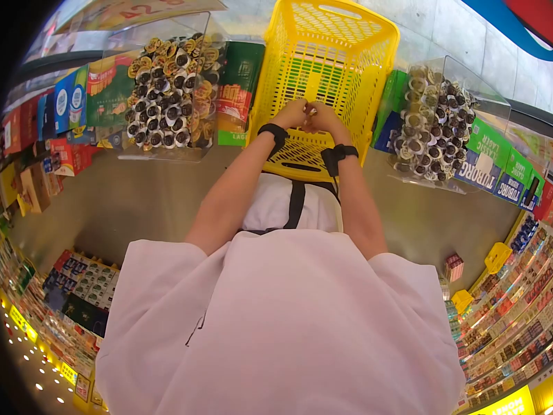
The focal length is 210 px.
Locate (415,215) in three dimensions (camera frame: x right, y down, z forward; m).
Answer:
(1.456, 0.077, 1.903)

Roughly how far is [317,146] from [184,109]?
465mm

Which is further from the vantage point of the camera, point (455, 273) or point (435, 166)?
point (455, 273)

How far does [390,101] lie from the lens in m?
0.41

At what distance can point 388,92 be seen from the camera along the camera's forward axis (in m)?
0.40

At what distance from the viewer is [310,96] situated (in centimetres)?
63.6

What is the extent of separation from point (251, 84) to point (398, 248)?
2.31 m

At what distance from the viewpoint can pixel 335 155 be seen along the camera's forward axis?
1.495ft

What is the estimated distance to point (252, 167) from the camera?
0.38 meters

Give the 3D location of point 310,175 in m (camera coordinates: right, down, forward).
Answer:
(0.088, -0.084, 0.550)

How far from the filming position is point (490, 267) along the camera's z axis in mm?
1566

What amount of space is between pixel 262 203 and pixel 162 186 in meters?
1.63

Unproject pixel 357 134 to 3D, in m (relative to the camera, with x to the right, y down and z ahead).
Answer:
(0.214, -0.201, 0.523)

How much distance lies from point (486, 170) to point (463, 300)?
2760 mm

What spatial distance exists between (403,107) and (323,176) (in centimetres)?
28.0

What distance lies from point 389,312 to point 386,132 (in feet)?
1.37

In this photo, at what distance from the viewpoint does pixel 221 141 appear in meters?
1.09

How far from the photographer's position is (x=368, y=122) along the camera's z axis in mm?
475

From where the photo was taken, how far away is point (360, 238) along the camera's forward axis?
36.9 centimetres

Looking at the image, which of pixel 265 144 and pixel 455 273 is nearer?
pixel 265 144
